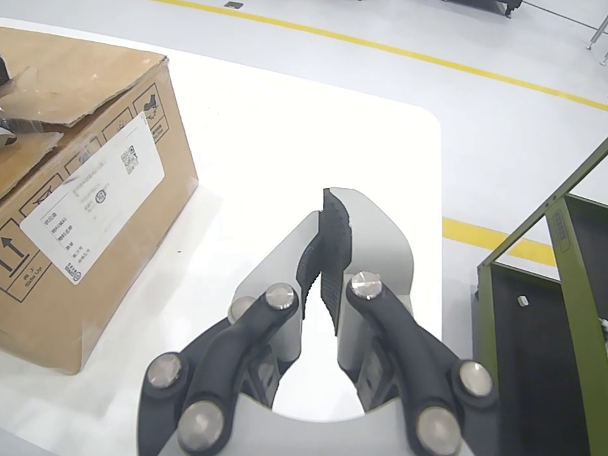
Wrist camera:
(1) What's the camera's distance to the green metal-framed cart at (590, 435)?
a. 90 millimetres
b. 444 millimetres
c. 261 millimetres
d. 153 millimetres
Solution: b. 444 millimetres
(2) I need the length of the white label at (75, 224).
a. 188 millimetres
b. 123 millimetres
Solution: b. 123 millimetres
